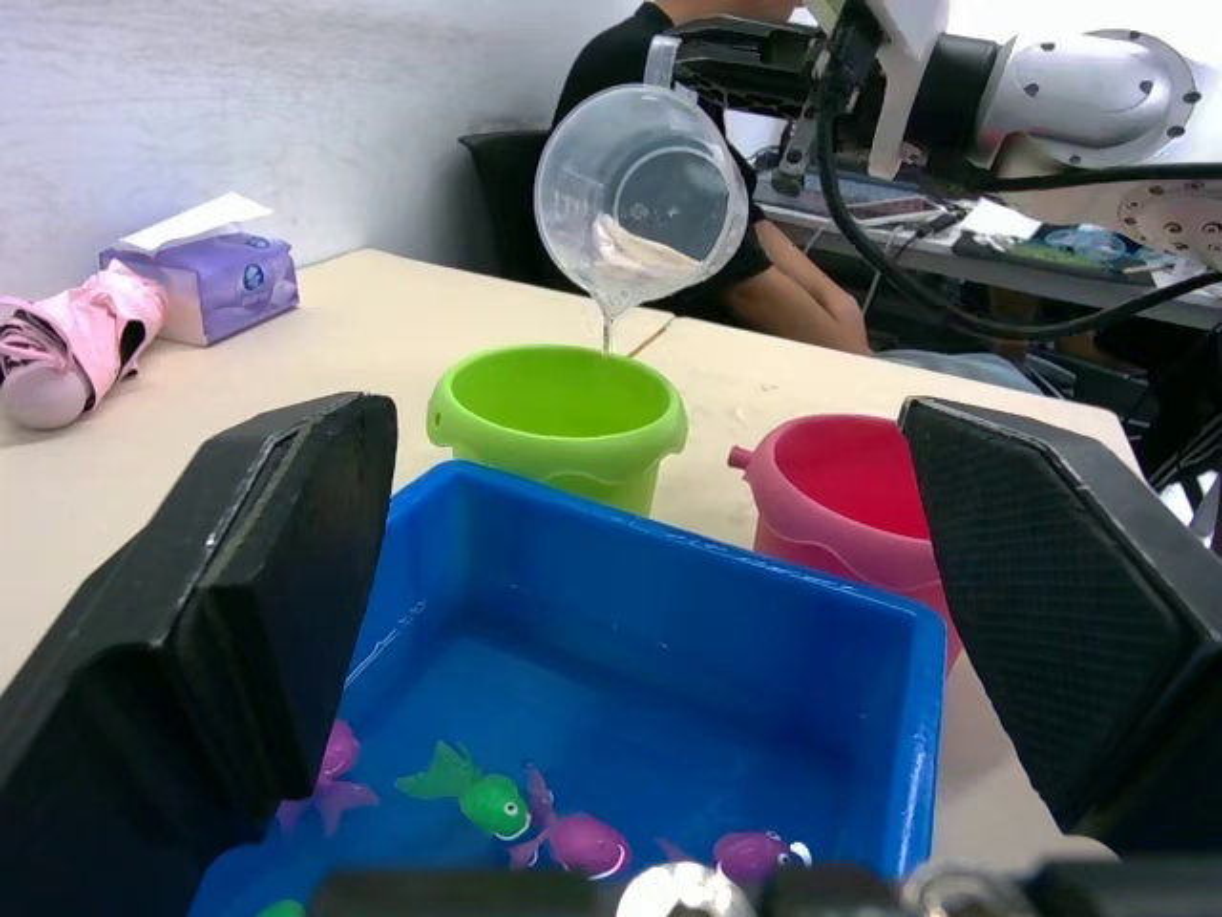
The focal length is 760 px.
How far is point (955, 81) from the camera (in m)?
0.282
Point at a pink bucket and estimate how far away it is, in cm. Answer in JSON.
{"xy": [875, 543], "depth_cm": 26.1}
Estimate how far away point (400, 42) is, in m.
0.847
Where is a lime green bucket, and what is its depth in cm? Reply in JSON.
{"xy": [617, 411], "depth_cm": 37.4}
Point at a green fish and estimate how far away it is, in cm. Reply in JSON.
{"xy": [489, 801], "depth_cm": 23.6}
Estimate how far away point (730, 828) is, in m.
0.241
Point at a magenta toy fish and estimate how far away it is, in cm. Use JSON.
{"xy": [337, 797], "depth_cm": 23.2}
